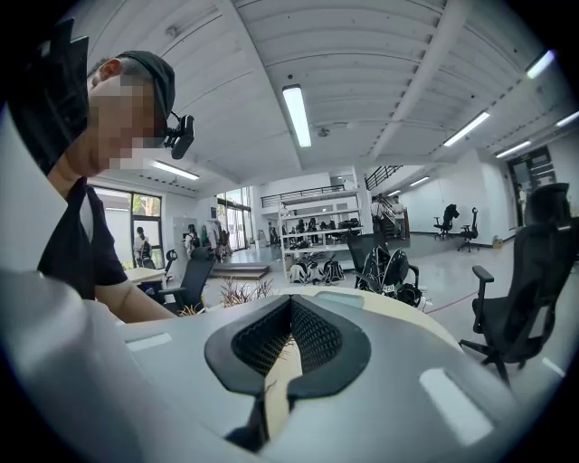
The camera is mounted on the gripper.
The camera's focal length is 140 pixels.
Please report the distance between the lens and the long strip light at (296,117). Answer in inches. Approximately 56.4 inches.
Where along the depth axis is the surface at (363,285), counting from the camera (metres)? Approximately 1.159 metres.
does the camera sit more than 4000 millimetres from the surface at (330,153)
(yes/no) No.
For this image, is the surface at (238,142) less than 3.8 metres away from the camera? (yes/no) Yes.
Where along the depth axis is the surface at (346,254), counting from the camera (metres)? Approximately 3.770 metres.
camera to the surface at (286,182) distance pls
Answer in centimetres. Approximately 504.2 centimetres.
